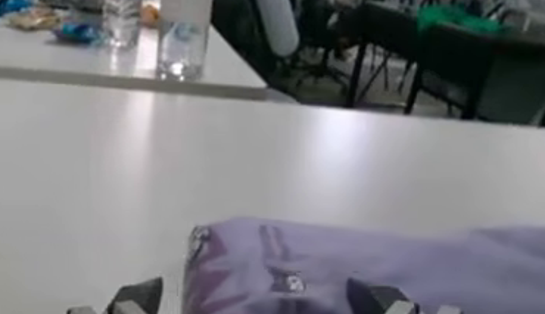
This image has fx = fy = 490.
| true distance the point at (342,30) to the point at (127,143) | 10.4 ft. |
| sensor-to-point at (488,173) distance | 1.7 ft. |
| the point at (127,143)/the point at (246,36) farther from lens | The point at (246,36). |
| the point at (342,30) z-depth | 11.2 ft. |
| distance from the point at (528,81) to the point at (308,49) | 7.0 ft. |
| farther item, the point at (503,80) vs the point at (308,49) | The point at (308,49). |
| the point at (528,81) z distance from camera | 8.1 ft. |
